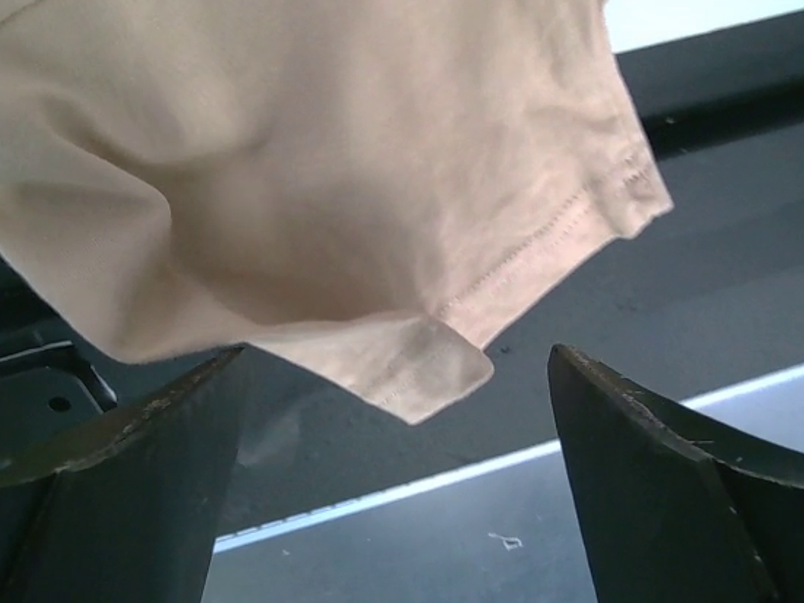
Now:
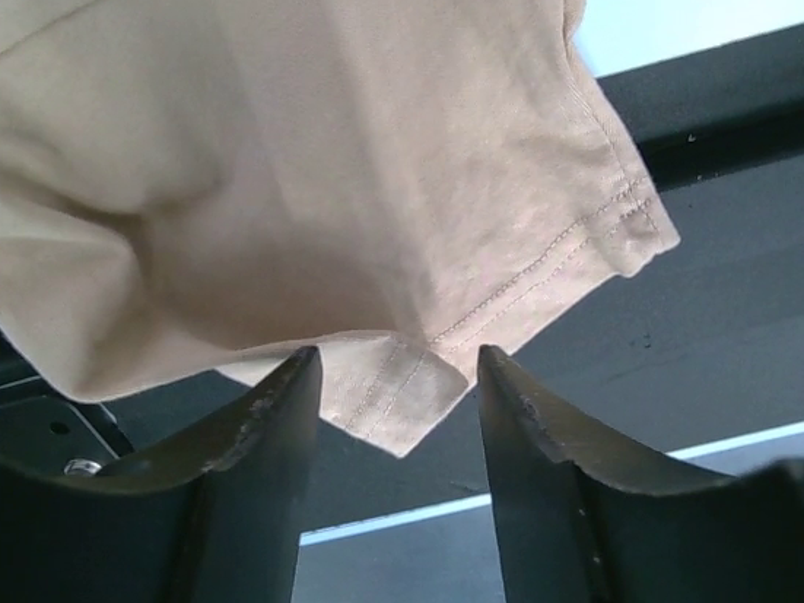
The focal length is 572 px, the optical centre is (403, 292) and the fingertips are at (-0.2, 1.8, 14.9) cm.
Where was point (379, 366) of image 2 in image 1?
[404, 343]
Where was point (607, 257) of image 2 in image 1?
[610, 220]
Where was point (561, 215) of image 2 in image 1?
[570, 180]
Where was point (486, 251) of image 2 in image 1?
[503, 215]
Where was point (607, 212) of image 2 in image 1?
[613, 176]
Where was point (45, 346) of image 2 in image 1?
[77, 301]
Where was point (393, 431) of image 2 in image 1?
[409, 401]
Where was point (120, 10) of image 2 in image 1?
out of view
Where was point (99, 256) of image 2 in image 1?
[133, 209]
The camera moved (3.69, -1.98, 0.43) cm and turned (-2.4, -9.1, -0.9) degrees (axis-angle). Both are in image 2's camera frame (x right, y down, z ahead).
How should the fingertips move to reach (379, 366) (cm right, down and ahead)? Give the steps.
Match in image 1: (404, 343)
Lens distortion: small
With the camera's turn undone = (404, 343) rotated by (2.4, 9.1, 0.9) degrees = (495, 320)
Disparity in x = 495 - 379 = 116 px
Pixels from centre = 495 - 403 = 92 px
Depth = (focal length * move right - pixels from centre * move ahead) / disparity = (572 * 3.69 - 92 * 0.43) / 116 = (2110.68 - 39.56) / 116 = 2071.12 / 116 = 17.9 cm
Right of the camera = (x - centre x) * depth / focal length = (379 - 403) * 17.9 / 572 = -0.8 cm
Down from the camera = (y - centre y) * depth / focal length = (366 - 292) * 17.9 / 572 = 2.3 cm
Offset = (right, down, depth) - fingertips = (-0.8, 2.3, 17.9) - (-0.2, 1.8, 14.9) = (-0.6, 0.5, 3.0) cm
Between the fingers? no
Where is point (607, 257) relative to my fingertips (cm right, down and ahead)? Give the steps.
Match in image 1: (610, 220)
Lens distortion: small
With the camera's turn undone = (610, 220) rotated by (2.4, 9.1, 0.9) degrees = (723, 193)
Disparity in x = 723 - 607 = 116 px
Pixels from centre = 723 - 403 = 320 px
Depth = (focal length * move right - pixels from centre * move ahead) / disparity = (572 * 3.69 - 320 * 0.43) / 116 = (2110.68 - 137.6) / 116 = 1973.08 / 116 = 17.0 cm
Right of the camera = (x - centre x) * depth / focal length = (607 - 403) * 17.0 / 572 = 6.1 cm
Down from the camera = (y - centre y) * depth / focal length = (257 - 292) * 17.0 / 572 = -1.0 cm
Offset = (right, down, depth) - fingertips = (6.1, -1.0, 17.0) - (-0.2, 1.8, 14.9) = (6.3, -2.8, 2.1) cm
Between the fingers? no
